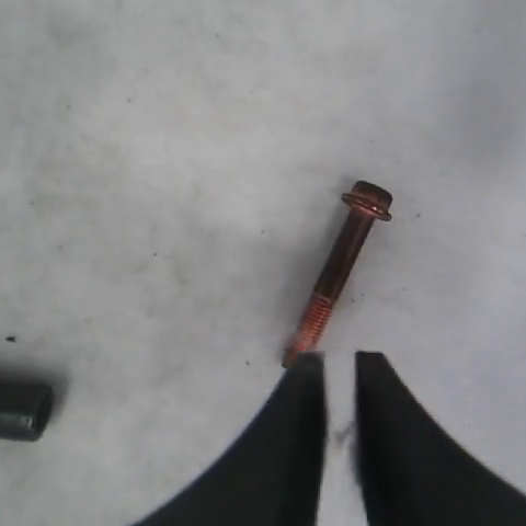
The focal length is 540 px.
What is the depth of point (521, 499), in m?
0.065
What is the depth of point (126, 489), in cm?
18.4
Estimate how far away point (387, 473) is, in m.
0.073
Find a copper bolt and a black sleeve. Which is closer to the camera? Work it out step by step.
Copper bolt: at (344, 270), depth ≈ 19.6 cm
Black sleeve: at (12, 408), depth ≈ 16.8 cm
Depths: 16.8 < 19.6
Answer: black sleeve
